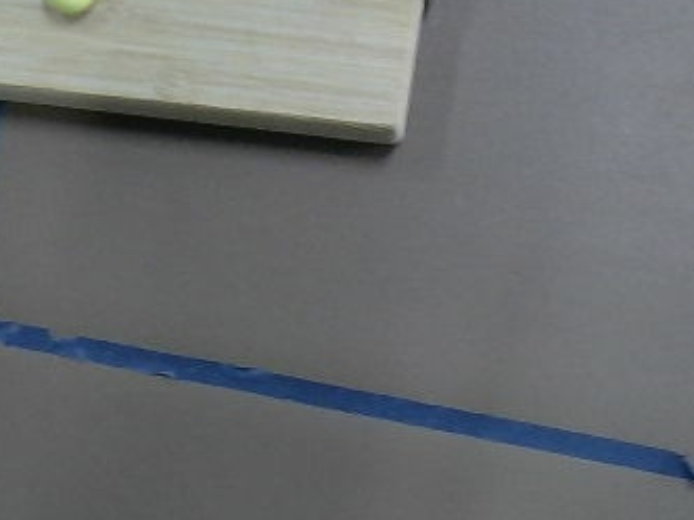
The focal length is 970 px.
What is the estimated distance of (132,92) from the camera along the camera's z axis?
0.41m

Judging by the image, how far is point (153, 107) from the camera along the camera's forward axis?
1.350 ft

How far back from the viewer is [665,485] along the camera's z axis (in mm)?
369

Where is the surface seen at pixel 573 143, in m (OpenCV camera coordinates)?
(0.094, -0.048, 0.404)

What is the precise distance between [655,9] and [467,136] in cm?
9.7

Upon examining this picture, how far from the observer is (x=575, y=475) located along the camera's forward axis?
0.37 m

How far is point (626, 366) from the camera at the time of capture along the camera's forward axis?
0.38 meters

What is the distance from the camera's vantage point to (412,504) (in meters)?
0.38

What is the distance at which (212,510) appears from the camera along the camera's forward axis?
1.249ft

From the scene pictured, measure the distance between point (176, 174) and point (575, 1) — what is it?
18.4cm

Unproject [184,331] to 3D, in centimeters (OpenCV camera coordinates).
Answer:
(-6.6, 2.9, 39.9)

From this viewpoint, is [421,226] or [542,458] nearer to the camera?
[542,458]

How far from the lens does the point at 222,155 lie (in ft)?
1.36

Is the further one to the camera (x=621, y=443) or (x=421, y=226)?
(x=421, y=226)

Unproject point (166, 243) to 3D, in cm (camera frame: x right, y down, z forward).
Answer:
(-7.5, -0.7, 40.8)

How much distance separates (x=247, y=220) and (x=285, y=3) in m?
0.09

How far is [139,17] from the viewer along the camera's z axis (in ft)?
1.37

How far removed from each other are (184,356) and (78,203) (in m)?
0.08

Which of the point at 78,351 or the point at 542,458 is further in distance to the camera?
the point at 78,351

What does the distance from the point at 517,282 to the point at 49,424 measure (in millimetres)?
199

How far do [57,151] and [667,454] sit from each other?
28.2cm
